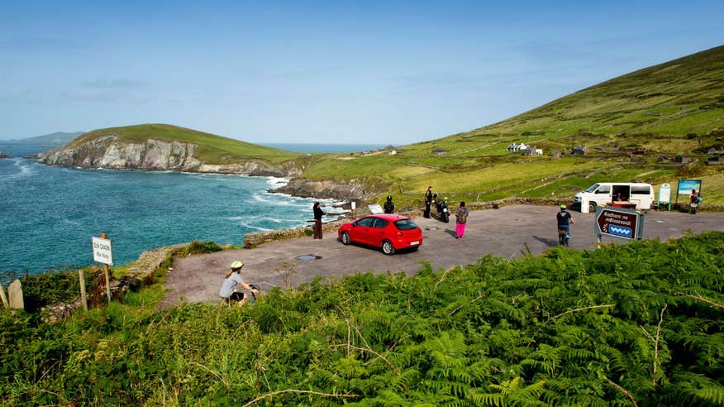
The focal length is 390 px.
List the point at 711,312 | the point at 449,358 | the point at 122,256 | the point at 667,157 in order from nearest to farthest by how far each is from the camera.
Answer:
the point at 449,358
the point at 711,312
the point at 122,256
the point at 667,157

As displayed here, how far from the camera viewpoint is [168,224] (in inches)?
2333

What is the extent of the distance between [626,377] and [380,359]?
3145 mm

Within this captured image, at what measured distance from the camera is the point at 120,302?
13055 millimetres

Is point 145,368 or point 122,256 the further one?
point 122,256

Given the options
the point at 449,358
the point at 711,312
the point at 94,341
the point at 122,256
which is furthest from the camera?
the point at 122,256

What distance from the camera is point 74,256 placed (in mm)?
41000

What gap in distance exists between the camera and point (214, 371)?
5754mm

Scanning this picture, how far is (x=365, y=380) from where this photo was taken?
500 cm

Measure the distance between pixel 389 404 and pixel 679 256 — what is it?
9889 mm

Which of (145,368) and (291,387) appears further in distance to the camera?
(145,368)

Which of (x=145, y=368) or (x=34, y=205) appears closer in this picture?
(x=145, y=368)

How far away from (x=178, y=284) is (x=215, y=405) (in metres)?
11.6

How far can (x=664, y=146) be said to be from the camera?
79.4 m

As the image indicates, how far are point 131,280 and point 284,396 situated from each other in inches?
477

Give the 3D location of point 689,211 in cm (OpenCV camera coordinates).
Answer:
(2391, 57, 2816)

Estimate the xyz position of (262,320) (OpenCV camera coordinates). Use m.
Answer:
(-2.22, 2.60, 8.59)

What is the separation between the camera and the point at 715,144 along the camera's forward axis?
72.7 m

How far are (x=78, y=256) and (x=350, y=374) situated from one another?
4691 centimetres

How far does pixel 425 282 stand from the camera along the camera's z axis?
33.9 feet

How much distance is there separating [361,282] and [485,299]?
13.6 feet

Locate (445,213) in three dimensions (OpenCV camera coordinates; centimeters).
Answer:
(581, 72, 2673)

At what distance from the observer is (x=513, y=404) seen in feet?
13.9
